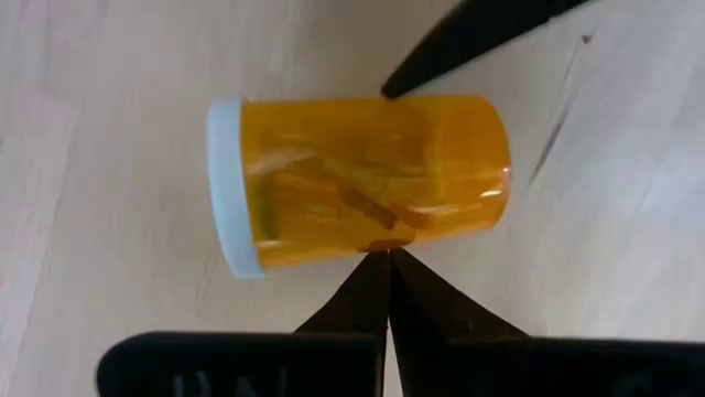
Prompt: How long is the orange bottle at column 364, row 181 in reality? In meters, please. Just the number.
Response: 0.077

